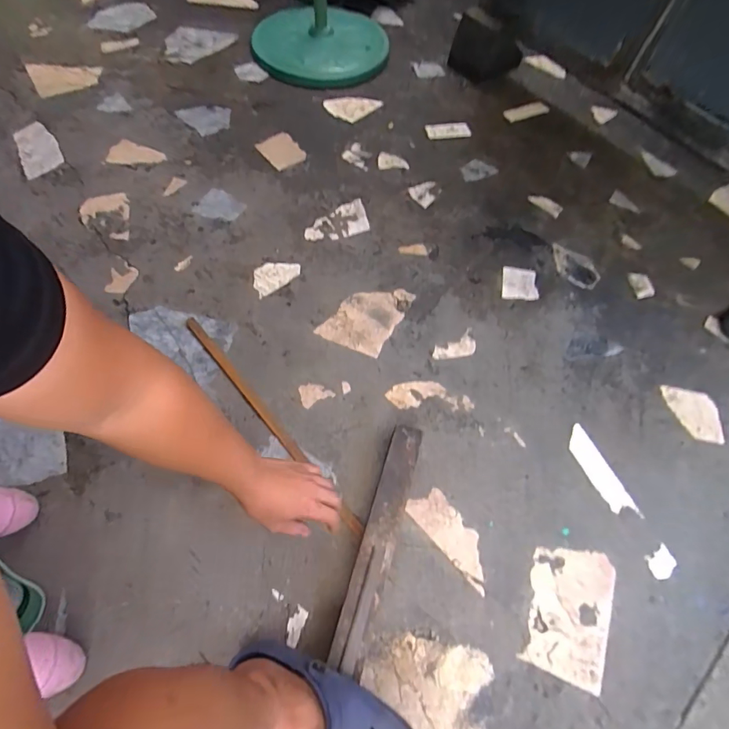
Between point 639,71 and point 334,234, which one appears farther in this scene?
point 639,71

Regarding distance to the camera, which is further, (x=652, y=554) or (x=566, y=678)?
(x=652, y=554)

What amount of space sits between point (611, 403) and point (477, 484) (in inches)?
12.53

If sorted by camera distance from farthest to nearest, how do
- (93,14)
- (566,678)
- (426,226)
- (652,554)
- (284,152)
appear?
1. (93,14)
2. (284,152)
3. (426,226)
4. (652,554)
5. (566,678)

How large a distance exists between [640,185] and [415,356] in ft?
2.66

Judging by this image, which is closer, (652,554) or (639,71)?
(652,554)

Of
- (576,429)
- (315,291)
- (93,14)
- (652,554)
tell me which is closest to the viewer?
(652,554)

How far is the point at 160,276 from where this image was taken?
90.7 centimetres

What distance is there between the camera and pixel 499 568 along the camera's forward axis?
0.67 meters

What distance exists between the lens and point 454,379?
0.82 m

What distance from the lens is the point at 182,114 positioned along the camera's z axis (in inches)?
47.28

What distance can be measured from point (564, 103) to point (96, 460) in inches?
60.42

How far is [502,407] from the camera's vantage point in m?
0.80

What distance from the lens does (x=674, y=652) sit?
62.7 centimetres

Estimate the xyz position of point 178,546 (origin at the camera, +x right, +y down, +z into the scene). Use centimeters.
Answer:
(-28.2, 27.7, 66.3)

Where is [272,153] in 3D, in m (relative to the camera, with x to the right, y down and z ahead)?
(-0.235, -0.540, 1.116)

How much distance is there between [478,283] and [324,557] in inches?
24.82

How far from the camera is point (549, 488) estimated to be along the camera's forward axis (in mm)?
728

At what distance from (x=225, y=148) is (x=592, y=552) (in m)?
1.18

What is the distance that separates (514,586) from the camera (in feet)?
2.16

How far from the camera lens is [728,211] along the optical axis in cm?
111.7

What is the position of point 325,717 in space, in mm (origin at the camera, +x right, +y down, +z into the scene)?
(-43, 386, 477)

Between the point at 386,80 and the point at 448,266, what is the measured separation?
30.19 inches
